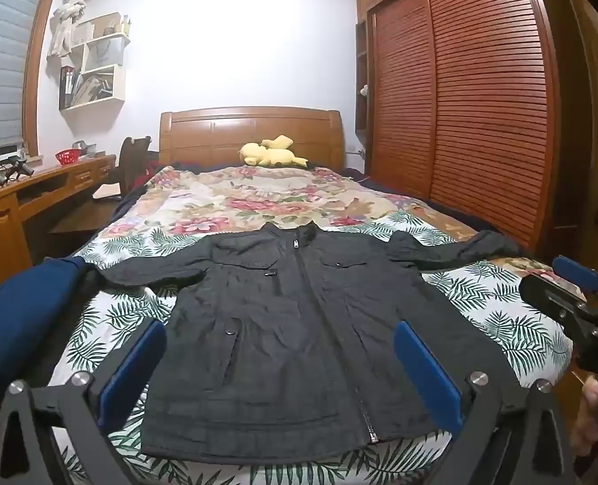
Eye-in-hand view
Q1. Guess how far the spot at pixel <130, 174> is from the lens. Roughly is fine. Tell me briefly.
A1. Looks like 127 cm.

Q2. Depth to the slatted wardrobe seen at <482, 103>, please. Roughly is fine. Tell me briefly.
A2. Maybe 83 cm.

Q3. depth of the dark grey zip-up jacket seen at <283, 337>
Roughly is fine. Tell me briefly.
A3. 38 cm from the camera.

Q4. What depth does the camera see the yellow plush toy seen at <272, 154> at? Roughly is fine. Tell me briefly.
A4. Estimated at 185 cm.

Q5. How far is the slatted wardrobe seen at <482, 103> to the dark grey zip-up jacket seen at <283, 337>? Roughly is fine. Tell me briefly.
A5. Straight line: 116 cm.

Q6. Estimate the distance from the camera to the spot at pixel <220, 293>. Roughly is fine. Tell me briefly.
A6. Somewhere near 49 cm.

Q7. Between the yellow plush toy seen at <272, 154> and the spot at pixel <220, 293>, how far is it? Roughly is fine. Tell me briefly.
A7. approx 154 cm

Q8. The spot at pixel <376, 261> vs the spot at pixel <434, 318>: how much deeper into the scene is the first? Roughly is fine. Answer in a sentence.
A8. It's 22 cm deeper.

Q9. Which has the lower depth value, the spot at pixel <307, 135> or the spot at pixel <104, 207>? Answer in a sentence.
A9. I'd say the spot at pixel <104, 207>.

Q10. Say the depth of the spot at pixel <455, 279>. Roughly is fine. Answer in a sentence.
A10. I'd say 57 cm.

